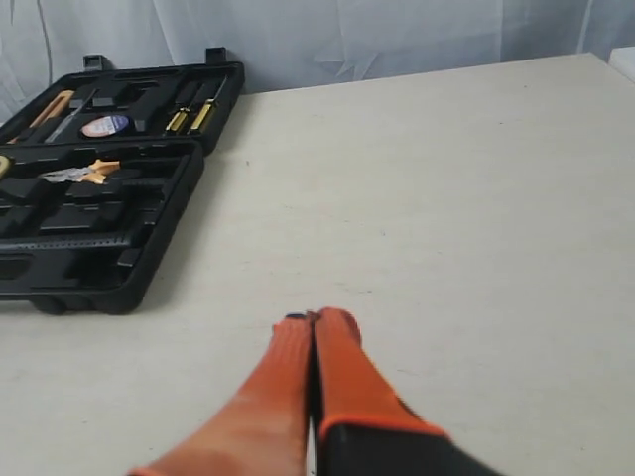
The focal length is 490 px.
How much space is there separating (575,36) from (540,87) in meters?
0.19

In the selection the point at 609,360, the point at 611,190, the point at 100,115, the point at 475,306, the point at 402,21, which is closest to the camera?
the point at 609,360

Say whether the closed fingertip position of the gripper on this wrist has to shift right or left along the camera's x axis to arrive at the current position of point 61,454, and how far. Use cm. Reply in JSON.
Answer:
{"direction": "left", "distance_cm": 14.6}

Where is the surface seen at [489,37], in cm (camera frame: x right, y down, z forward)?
(23.9, -24.9, 67.9)

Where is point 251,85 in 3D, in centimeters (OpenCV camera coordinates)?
(-9.6, -19.6, 73.0)

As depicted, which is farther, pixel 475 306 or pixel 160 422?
pixel 475 306

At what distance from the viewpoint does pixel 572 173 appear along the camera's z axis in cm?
43.3

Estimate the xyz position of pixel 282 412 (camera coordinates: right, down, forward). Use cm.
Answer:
(-0.5, 2.9, 7.4)

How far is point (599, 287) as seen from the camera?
330mm

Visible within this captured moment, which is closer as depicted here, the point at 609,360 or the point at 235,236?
the point at 609,360

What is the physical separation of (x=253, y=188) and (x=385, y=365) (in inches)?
9.22

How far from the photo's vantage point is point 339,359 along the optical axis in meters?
0.09

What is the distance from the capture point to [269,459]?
6.2 cm

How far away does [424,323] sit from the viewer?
1.063 feet

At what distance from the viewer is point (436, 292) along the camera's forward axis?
34.4 centimetres

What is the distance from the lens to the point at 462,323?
320mm

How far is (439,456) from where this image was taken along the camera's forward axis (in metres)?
0.06

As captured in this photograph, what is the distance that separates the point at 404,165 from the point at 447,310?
185 millimetres

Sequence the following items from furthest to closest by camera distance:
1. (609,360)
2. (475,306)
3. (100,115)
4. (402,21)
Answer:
1. (402,21)
2. (100,115)
3. (475,306)
4. (609,360)

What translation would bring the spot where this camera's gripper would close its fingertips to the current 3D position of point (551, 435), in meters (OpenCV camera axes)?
(0.123, 0.082, 0.138)

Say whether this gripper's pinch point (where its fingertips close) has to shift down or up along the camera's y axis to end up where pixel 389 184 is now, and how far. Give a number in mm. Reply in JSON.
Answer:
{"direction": "up", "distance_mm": 62}

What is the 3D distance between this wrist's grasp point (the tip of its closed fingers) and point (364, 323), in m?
0.22

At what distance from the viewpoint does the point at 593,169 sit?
1.421 feet

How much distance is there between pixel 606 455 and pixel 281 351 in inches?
9.24

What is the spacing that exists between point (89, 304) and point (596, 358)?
0.34 meters

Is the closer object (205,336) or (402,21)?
(205,336)

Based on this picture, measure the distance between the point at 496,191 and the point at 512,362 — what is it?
0.17 meters
